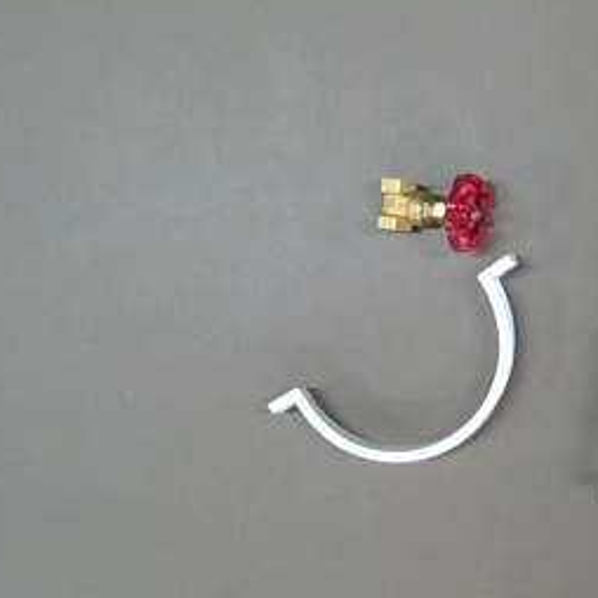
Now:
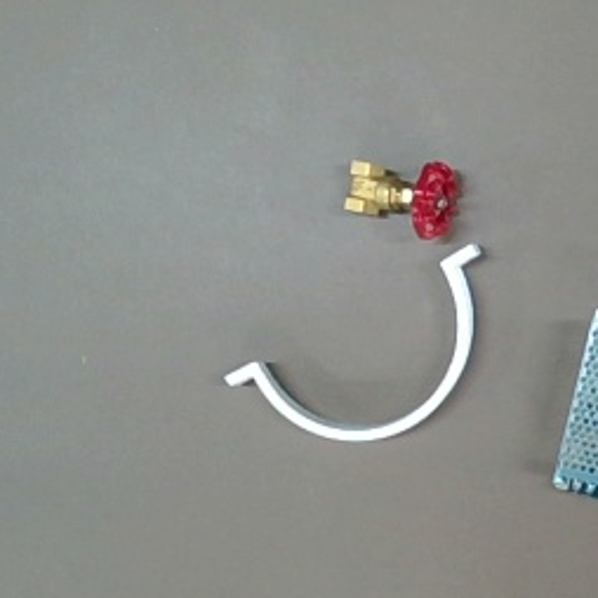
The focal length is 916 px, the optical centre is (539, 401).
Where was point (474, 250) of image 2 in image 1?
[511, 261]
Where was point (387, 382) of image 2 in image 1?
[430, 401]
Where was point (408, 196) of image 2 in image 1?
[441, 210]
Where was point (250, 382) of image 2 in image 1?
[293, 409]
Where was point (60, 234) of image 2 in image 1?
[96, 271]
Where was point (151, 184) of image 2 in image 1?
[183, 215]
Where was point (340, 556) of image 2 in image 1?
[393, 580]
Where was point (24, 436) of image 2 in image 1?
[74, 475]
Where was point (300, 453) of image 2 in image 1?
[346, 478]
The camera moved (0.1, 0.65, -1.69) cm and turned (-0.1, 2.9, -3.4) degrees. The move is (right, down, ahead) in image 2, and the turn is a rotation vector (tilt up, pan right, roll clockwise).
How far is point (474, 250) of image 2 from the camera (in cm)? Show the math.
Same point in image 1: (511, 261)
Lens distortion: small
With the camera's turn undone = (511, 261) rotated by (0.1, -2.9, 3.4) degrees = (473, 256)
Parallax in y = 256 - 250 = 6 px, too small to triangulate
Estimated depth ≈ 62.0 cm
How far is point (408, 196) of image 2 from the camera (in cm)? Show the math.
Same point in image 1: (441, 210)
Lens distortion: small
With the camera's turn undone = (441, 210) rotated by (0.1, -2.9, 3.4) degrees = (405, 200)
Parallax in y = 200 - 196 = 4 px, too small to triangulate
Estimated depth ≈ 61.4 cm
